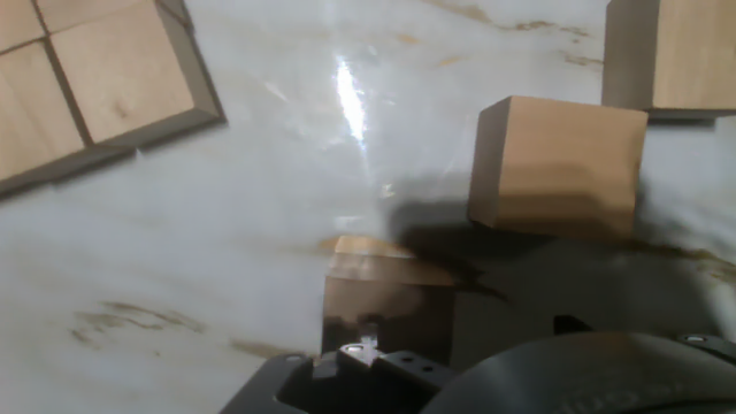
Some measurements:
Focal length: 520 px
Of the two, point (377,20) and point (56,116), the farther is point (377,20).
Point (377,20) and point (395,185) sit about 8.8 centimetres from each other.
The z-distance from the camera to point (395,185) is 28.4 centimetres.
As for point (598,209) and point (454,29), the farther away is point (454,29).
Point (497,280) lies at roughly 29.0 centimetres from the camera.
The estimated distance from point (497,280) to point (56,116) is 23.1 centimetres.
